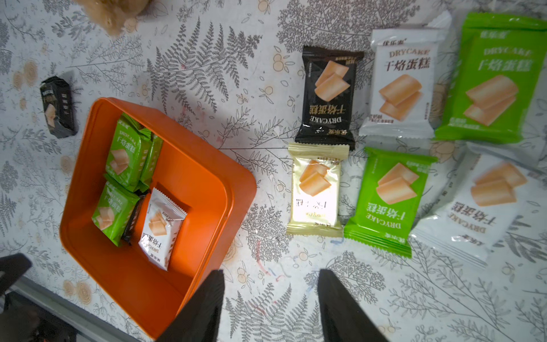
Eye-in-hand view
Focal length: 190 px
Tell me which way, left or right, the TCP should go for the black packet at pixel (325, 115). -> right
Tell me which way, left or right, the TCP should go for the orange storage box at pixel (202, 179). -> left
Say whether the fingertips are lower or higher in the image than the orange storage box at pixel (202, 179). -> lower
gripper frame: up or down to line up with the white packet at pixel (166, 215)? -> down
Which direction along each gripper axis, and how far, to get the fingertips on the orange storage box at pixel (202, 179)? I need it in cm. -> left by 8.5 cm; down by 2.5 cm; forward by 14.0 cm
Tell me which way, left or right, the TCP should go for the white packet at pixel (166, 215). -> left
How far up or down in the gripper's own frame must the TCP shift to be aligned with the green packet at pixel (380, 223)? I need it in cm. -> down by 2.3 cm
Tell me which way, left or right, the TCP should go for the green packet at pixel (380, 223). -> right
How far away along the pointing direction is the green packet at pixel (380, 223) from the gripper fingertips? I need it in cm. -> roughly 6.6 cm
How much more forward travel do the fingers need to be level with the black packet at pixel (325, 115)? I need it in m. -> roughly 0.111 m
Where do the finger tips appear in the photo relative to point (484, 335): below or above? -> above
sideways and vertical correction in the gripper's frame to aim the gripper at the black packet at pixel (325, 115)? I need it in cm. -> right by 4.7 cm; up by 5.3 cm
